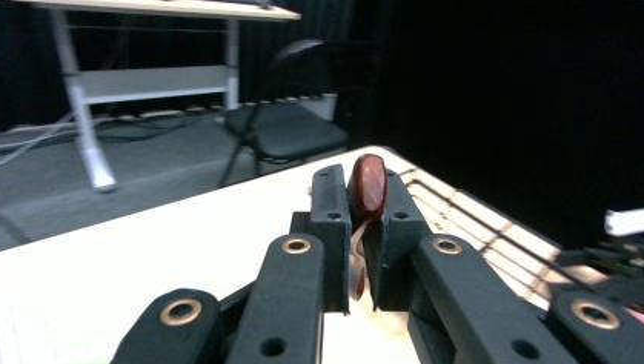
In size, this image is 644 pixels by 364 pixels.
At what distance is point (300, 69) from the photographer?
3.005ft

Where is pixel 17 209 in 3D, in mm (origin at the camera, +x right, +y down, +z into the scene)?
(-1142, 104, 1240)

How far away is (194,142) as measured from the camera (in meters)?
1.847

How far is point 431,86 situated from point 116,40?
1538mm

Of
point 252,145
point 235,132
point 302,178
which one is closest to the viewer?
point 302,178

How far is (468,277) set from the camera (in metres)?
0.062

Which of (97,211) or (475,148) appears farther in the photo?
(475,148)

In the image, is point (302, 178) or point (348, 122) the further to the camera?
point (348, 122)

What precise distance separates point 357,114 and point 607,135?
0.926m

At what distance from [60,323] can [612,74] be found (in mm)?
1460

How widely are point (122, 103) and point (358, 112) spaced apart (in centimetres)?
136.8

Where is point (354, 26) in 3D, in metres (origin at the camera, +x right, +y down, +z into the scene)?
(0.141, -0.678, 1.454)

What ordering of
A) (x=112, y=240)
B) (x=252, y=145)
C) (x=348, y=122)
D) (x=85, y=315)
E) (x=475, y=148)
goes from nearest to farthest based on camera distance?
(x=85, y=315)
(x=112, y=240)
(x=252, y=145)
(x=348, y=122)
(x=475, y=148)

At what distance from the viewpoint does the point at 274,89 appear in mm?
2429

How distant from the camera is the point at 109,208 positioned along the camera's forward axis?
1315mm

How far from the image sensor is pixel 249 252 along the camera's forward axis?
1.431ft

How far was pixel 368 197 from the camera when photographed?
0.083 meters

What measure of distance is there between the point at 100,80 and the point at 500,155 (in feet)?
5.944

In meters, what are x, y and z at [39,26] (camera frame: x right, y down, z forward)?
(-1.299, -0.714, 1.523)

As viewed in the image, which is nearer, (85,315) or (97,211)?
(85,315)

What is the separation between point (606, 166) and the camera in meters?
1.123

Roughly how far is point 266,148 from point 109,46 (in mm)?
1183

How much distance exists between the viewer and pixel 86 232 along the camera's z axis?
0.422 metres
